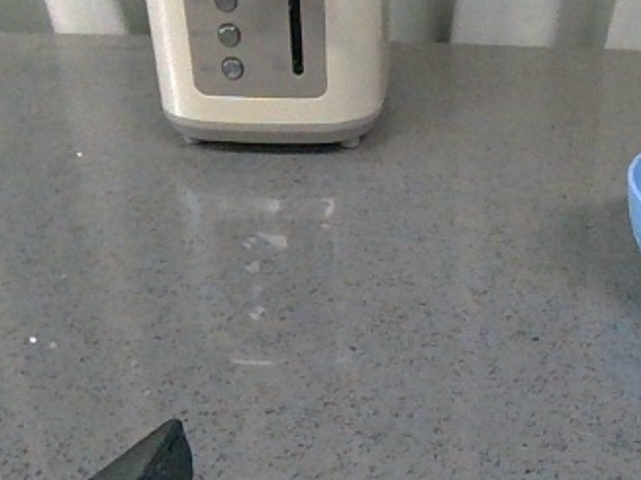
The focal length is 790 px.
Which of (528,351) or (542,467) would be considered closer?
(542,467)

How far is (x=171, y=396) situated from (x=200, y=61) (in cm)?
24.8

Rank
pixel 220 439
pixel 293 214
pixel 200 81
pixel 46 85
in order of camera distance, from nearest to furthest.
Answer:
pixel 220 439, pixel 293 214, pixel 200 81, pixel 46 85

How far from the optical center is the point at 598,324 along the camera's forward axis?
35.6cm

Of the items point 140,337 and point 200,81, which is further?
point 200,81

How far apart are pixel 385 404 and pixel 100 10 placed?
604 mm

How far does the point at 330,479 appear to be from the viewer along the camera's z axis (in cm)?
28.2

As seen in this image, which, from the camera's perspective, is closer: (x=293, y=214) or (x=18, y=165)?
(x=293, y=214)

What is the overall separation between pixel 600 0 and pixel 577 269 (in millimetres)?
443

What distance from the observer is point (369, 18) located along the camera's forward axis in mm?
495

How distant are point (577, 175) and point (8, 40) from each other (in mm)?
574

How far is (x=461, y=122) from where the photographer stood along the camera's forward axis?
591 mm

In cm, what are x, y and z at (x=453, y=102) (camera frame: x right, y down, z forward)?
(10.8, -11.0, 62.8)

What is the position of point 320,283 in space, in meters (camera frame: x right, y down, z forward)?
(0.001, 0.022, 0.400)

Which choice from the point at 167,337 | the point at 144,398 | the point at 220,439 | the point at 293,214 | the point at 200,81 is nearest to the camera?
the point at 220,439

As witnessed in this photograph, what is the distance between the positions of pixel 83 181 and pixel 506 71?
382 mm

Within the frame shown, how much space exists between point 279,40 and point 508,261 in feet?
0.652

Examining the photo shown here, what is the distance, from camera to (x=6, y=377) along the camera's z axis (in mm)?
346

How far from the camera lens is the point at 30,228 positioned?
18.28 inches

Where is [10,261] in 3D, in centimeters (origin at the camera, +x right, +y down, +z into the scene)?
(-15.9, 1.2, 43.2)

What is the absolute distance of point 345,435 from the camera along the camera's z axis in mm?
301

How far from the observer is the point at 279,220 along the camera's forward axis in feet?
1.506

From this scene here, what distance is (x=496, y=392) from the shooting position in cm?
31.7
